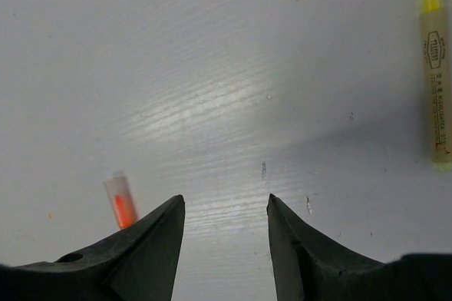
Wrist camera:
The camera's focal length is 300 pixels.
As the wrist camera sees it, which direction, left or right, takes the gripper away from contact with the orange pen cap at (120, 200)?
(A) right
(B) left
A
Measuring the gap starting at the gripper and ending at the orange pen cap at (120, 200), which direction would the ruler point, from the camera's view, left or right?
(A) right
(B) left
B
